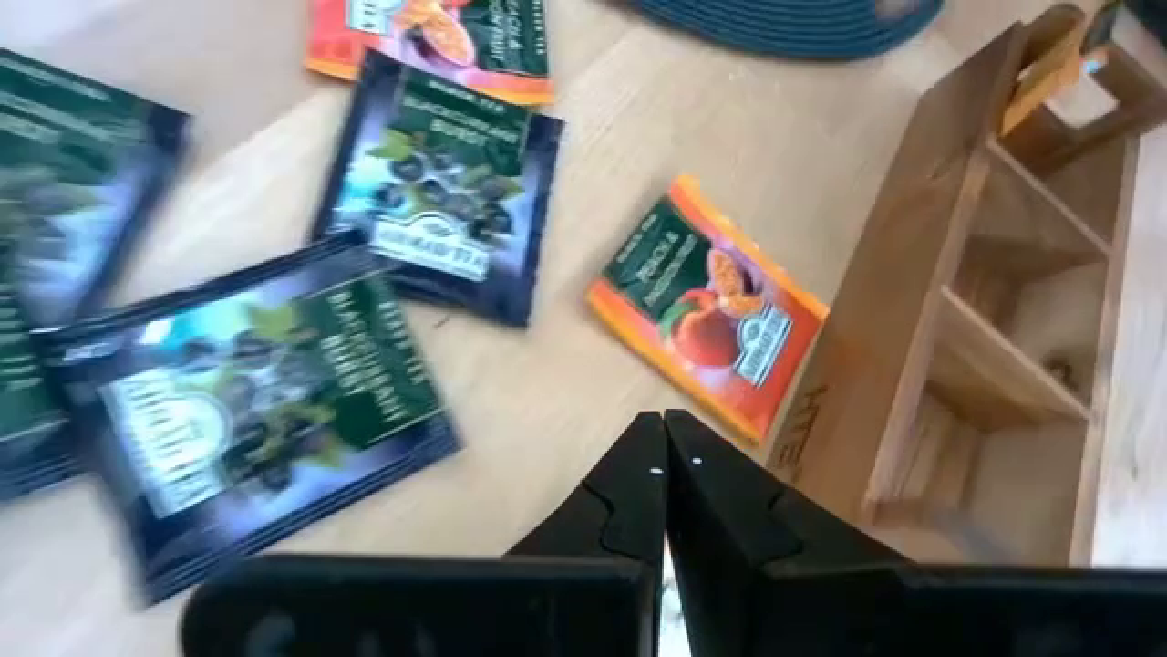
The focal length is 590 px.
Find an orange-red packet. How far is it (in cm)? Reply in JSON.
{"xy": [706, 309], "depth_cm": 20.1}
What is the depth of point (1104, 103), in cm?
26.3
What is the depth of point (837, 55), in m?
0.275
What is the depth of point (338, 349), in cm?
15.4
